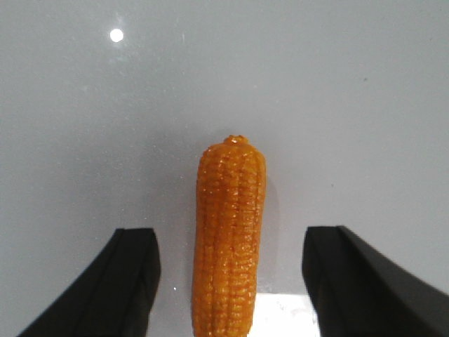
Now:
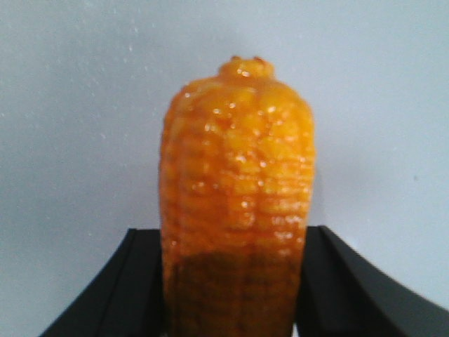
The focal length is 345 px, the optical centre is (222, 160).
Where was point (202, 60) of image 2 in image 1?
[218, 139]
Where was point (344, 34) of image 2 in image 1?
[286, 127]
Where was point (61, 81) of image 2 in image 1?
[151, 149]
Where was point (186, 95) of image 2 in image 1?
[210, 149]
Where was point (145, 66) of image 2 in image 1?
[191, 142]
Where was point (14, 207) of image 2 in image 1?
[122, 212]
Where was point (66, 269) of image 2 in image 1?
hidden
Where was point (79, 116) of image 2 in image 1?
[158, 166]
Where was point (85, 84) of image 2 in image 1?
[162, 150]
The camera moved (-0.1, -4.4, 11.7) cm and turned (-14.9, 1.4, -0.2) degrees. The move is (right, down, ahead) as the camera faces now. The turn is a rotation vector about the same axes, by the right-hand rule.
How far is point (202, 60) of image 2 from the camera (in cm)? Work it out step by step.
Match in image 1: (218, 139)
Lens distortion: small
Corrected for the turn = (218, 139) rotated by (14.9, -1.4, 0.2) degrees = (209, 45)
Parallax in y = 45 − 60 = -15 px
Pixels from centre = 45 − 160 = -115 px
Depth = (focal length × move down − pixels from centre × move ahead) ÷ parallax = (345 × (-4.4) − (-115) × 11.7) ÷ (-15) = (-1518 − (-1345.5)) ÷ (-15) = -172.5 ÷ (-15) = 11.5 cm
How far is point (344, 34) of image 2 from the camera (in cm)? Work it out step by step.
Match in image 1: (286, 127)
Lens distortion: small
Corrected for the turn = (286, 127) rotated by (14.9, -1.4, 0.2) degrees = (281, 33)
Parallax in x = 281 − 344 = -63 px
Pixels from centre = 281 − 222 = 59 px
Depth = (focal length × move right − pixels from centre × move ahead) ÷ parallax = (345 × (-0.1) − 59 × 11.7) ÷ (-63) = (-34.5 − 690.3) ÷ (-63) = -724.8 ÷ (-63) = 11.5 cm
